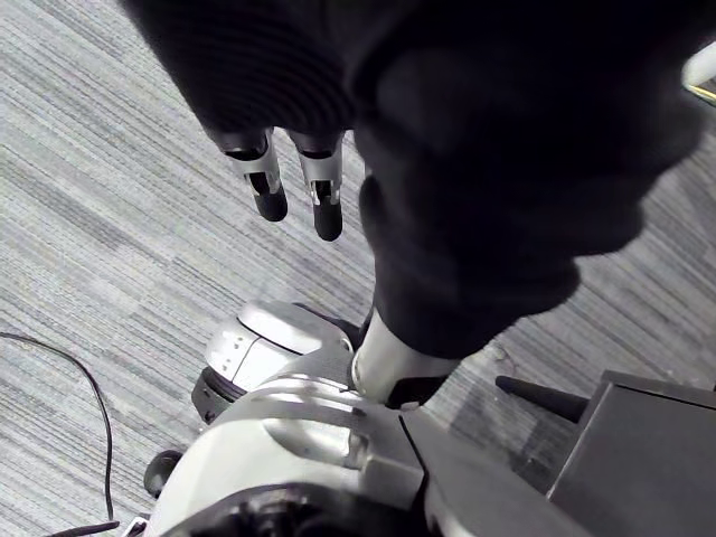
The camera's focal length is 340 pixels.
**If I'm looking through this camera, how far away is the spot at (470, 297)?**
6.9 centimeters

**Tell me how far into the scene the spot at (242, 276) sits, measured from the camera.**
55.5 centimeters

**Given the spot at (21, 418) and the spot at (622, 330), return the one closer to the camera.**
The spot at (21, 418)

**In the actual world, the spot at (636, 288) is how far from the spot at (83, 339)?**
96.6 centimeters

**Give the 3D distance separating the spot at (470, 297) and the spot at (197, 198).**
58.0 centimeters

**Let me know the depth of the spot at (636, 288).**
64.9 centimeters

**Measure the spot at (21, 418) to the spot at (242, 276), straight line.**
39.1 centimeters

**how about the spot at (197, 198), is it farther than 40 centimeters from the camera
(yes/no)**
Yes

